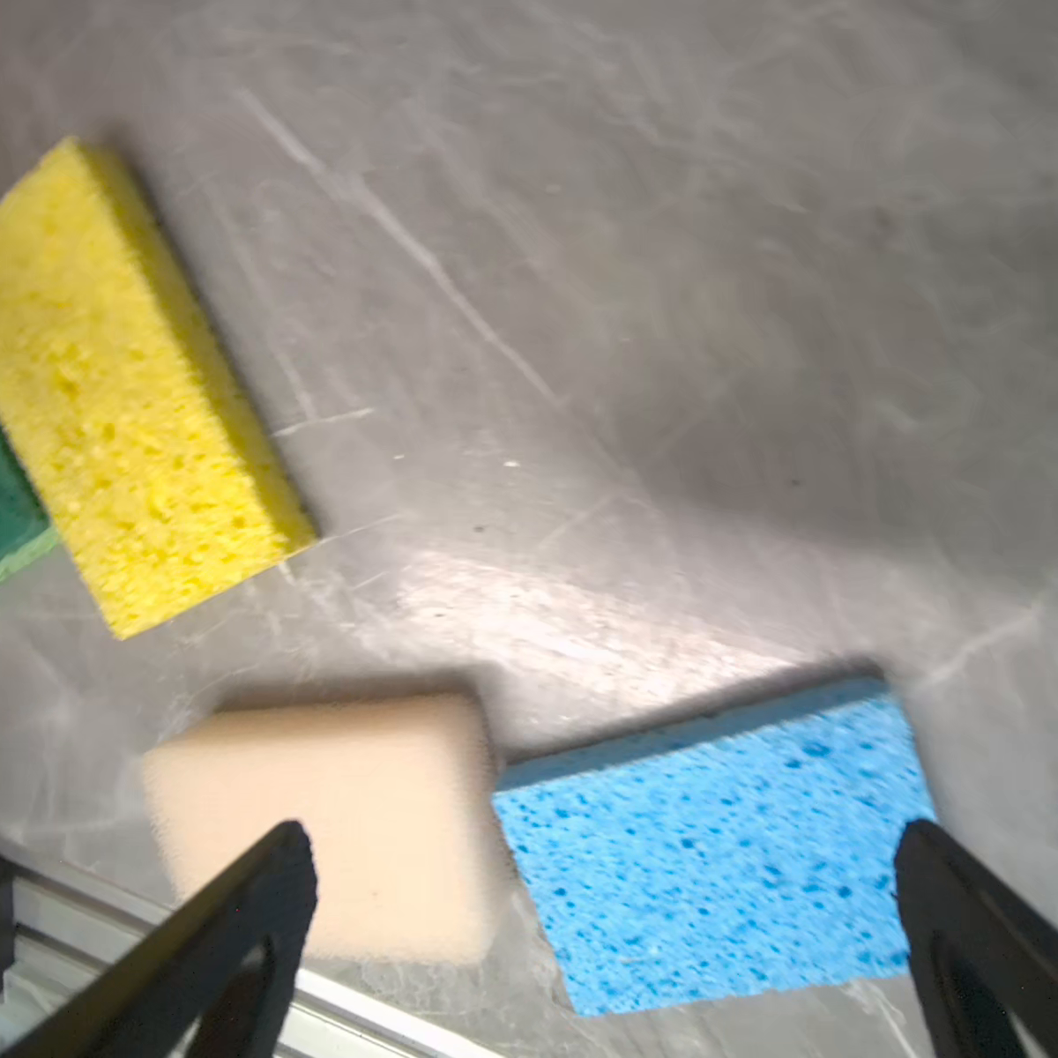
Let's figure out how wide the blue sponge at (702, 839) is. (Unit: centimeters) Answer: 7.9
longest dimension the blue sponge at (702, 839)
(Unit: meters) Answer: 0.119
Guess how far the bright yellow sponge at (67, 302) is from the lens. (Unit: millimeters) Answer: 176
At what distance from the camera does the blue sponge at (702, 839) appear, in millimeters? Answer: 171
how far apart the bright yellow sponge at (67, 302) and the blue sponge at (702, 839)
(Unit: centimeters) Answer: 23.8
